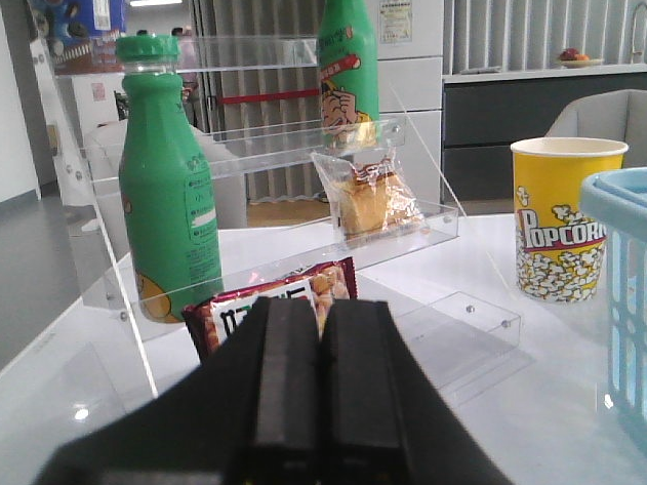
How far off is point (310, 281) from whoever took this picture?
About 38.8 centimeters
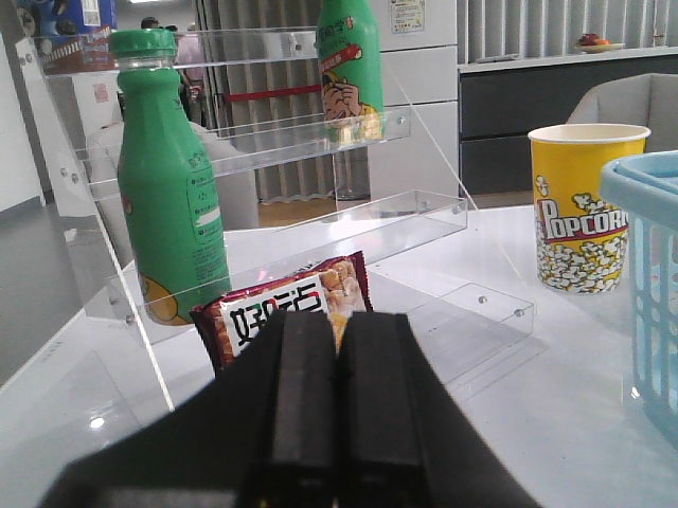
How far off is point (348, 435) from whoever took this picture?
About 7.6 centimeters
